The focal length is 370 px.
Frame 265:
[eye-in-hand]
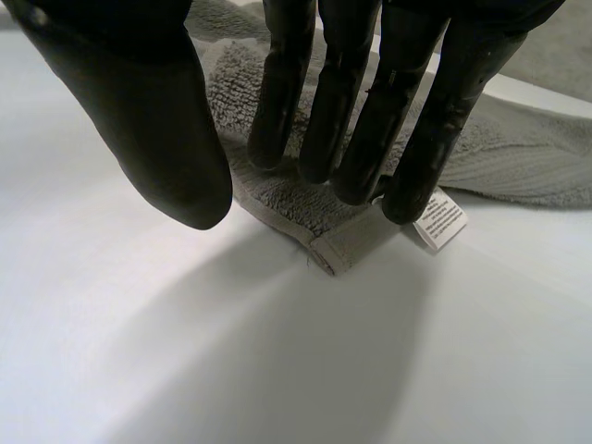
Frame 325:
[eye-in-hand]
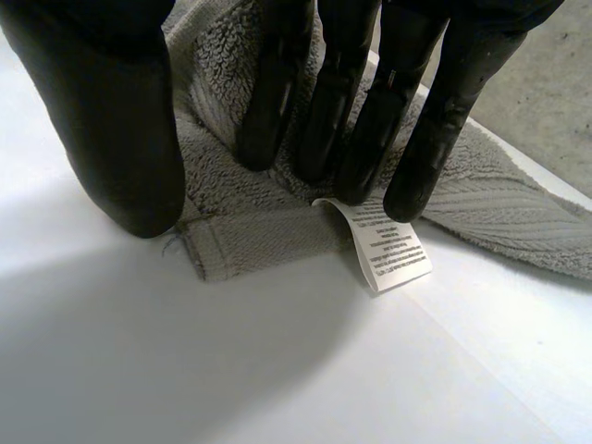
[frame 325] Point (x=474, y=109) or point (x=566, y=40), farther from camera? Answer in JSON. {"answer": "point (x=474, y=109)"}
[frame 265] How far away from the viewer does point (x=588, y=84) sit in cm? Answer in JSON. {"answer_cm": 54.3}
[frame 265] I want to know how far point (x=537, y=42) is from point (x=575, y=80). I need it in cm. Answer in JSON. {"answer_cm": 8.2}
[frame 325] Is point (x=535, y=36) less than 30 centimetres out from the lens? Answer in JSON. {"answer": false}
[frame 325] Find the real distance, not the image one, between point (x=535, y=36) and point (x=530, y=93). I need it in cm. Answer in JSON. {"answer_cm": 7.9}
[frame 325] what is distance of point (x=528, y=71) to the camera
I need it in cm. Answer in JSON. {"answer_cm": 53.3}
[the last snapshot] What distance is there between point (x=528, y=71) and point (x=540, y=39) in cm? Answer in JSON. {"answer_cm": 4.3}
